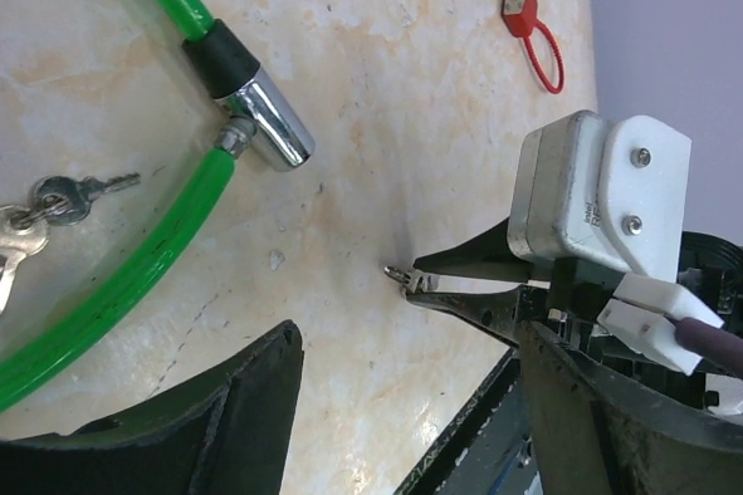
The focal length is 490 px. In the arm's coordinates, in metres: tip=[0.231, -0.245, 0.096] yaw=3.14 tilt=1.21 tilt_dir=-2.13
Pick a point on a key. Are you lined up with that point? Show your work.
Key: pixel (20, 244)
Spot straight below the gripper: (239, 324)
Gap right in the image ≈ -0.077 m
Gap up in the image ≈ 0.027 m
Image right, in the arm's axes = (cos(yaw), sin(yaw)) = (cos(3.14), sin(3.14)) = (-1.000, 0.002)
Image up, in the arm's axes = (-sin(yaw), cos(yaw)) = (-0.002, -1.000)
Move = gap right · image right + gap up · image up = -0.077 · (-1.000, 0.002) + 0.027 · (-0.002, -1.000) = (0.077, -0.027) m
New position = tip + move = (0.231, -0.245) + (0.077, -0.027) = (0.308, -0.272) m
Length of the move = √(0.077² + (-0.027)²) = 0.082 m
Lined up (within 0.02 m)? 0.082 ≥ 0.02, so no
